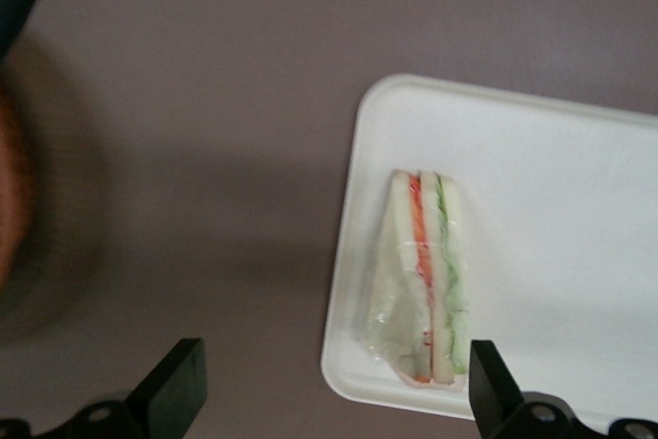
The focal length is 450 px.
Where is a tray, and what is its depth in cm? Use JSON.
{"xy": [605, 215], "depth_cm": 34.2}
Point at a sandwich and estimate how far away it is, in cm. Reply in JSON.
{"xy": [416, 319], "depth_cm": 27.9}
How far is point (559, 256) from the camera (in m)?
0.350
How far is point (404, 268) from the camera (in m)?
0.296
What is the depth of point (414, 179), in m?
0.338
